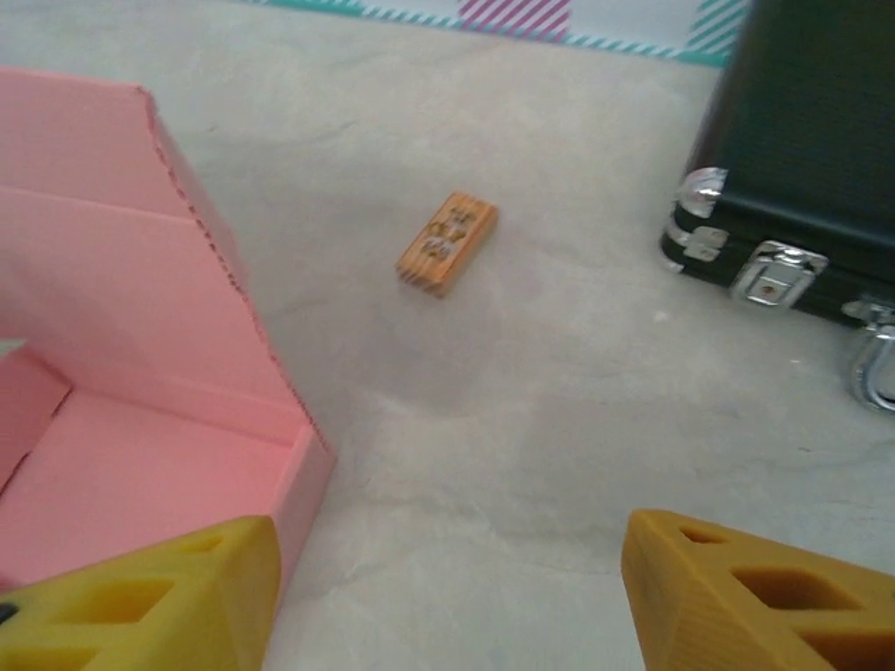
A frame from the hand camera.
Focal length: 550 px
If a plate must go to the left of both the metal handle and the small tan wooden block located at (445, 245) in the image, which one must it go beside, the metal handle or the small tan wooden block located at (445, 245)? the small tan wooden block
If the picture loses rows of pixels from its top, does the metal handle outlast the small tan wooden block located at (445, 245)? yes
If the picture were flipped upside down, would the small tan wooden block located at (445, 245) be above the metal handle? no
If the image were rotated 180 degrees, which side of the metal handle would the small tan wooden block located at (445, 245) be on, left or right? right
